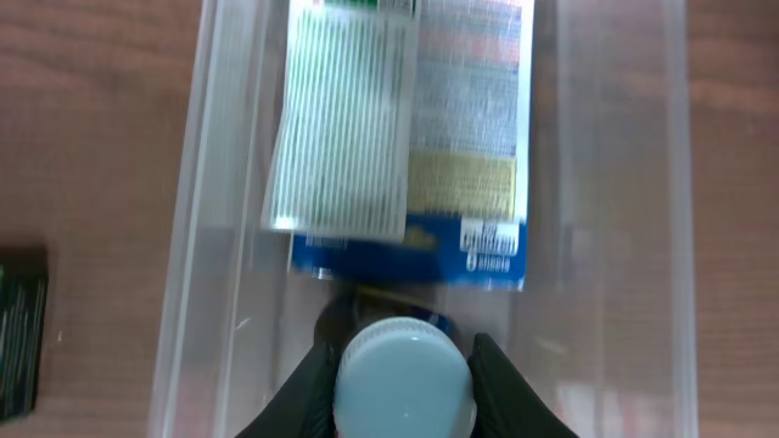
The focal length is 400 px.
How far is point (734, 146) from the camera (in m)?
0.223
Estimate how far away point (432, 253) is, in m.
0.163
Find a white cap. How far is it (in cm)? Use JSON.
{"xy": [404, 387], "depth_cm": 7.5}
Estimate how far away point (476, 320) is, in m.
0.194
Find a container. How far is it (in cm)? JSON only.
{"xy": [593, 332], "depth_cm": 20.2}
